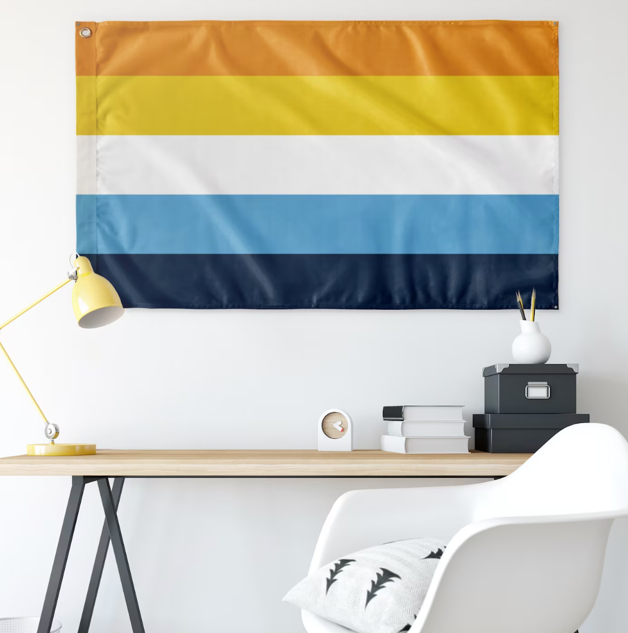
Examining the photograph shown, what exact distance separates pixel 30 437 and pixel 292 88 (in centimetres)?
131

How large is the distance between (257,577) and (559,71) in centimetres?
178

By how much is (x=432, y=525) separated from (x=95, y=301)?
0.99 meters

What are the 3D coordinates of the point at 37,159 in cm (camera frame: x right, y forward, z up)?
(-85, 202, 48)

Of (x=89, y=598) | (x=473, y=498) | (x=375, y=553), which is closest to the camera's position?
(x=375, y=553)

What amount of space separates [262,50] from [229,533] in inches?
57.5

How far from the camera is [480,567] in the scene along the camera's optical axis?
1036 mm

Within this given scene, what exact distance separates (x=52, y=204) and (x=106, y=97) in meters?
0.37

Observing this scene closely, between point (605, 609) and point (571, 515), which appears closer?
point (571, 515)

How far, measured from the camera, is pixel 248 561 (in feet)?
6.36

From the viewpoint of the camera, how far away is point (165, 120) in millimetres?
2004

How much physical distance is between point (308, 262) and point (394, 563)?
1019 mm

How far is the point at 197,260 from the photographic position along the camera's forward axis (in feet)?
6.51

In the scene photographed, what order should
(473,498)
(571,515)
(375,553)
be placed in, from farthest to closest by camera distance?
(473,498), (375,553), (571,515)

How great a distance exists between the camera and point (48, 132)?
2029mm

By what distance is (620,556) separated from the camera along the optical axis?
6.33ft

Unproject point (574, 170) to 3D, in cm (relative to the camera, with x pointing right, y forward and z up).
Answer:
(80, 201, 45)

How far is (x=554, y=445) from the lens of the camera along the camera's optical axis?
1.42m

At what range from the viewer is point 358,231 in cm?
198

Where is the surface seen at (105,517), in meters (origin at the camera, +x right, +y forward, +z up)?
(-0.55, 1.74, -0.54)

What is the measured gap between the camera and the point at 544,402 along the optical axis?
169 cm

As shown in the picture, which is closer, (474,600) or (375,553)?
(474,600)

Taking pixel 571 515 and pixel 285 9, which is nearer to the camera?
pixel 571 515
